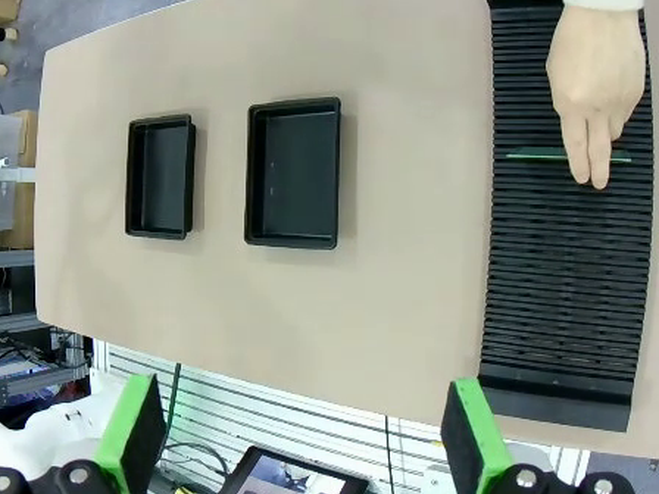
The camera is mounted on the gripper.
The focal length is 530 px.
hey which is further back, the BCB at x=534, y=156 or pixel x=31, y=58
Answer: pixel x=31, y=58
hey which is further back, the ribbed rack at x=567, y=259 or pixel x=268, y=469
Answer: pixel x=268, y=469
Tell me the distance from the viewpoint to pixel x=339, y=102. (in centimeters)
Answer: 63.2 centimeters
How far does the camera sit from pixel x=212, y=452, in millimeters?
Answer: 982 millimeters
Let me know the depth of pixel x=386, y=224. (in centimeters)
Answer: 64.2 centimeters
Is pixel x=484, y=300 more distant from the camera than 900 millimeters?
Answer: no
